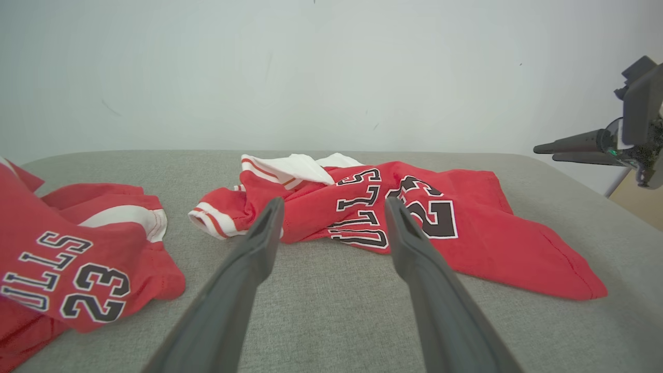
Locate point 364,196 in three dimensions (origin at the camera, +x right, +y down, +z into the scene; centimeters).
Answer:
(3.7, 1.8, 27.2)

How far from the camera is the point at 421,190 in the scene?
0.279 m

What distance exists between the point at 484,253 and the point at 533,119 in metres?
0.747

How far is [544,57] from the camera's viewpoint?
0.659m

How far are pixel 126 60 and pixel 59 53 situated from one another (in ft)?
0.356

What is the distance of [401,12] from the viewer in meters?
0.516

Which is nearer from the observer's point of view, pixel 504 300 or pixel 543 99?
pixel 504 300

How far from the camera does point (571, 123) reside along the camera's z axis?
2.698 feet

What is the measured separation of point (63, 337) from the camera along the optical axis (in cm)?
15.7

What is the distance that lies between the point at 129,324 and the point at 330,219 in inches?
6.83

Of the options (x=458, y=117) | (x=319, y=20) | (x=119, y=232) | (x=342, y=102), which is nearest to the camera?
(x=119, y=232)

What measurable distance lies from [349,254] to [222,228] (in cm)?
12.0

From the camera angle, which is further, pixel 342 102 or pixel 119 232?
pixel 342 102

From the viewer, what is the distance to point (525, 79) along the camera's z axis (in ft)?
2.232

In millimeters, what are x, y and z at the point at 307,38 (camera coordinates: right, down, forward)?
(-47, -283, 500)

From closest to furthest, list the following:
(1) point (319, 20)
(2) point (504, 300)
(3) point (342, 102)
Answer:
(2) point (504, 300) < (1) point (319, 20) < (3) point (342, 102)

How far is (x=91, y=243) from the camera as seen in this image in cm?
15.1

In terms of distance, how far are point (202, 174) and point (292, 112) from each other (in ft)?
0.952

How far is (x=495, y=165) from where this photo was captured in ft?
1.649

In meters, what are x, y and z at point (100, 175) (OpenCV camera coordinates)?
(-0.299, -0.007, 0.318)

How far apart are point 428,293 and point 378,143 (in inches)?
24.85

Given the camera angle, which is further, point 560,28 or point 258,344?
point 560,28

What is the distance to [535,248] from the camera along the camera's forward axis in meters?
0.270
